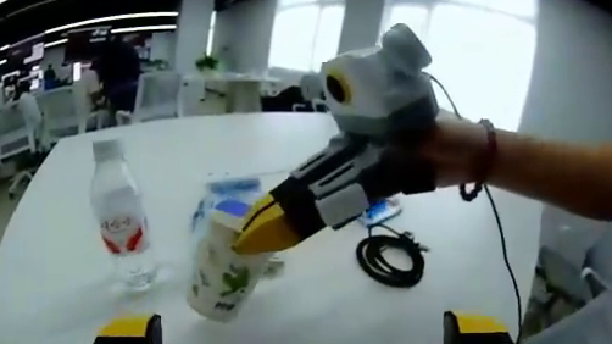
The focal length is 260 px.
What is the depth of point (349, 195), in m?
0.16
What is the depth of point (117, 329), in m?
0.07
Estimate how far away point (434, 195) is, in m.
0.61
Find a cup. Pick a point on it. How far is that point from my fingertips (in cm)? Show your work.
Where the fingertips would meet: pixel (289, 307), depth ≈ 12.4 cm
Cup: pixel (226, 277), depth ≈ 18.9 cm
Ahead = object depth - fingertip depth = 18.9 - 12.4 = 6.5 cm
Right of the fingertips ≈ -5.0 cm
Down from the fingertips ≈ 0.4 cm
Distance = √(ahead² + right² + down²) = √(6.5² + (-5.0)² + 0.4²) = 8.2 cm
